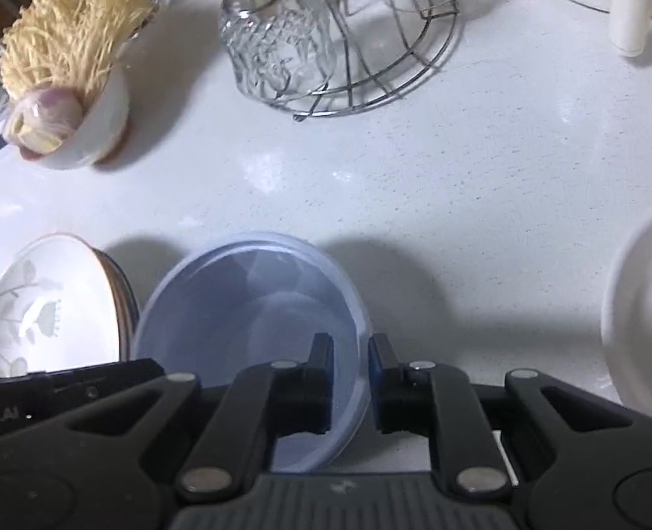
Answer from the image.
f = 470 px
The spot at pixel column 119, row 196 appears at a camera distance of 354 mm.
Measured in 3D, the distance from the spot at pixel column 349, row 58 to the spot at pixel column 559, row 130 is 139 mm.
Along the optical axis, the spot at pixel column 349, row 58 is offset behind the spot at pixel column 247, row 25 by 45 mm.
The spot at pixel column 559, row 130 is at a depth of 238 mm.
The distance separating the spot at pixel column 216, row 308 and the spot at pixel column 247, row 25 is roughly 155 mm.
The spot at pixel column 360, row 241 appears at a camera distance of 263 mm.
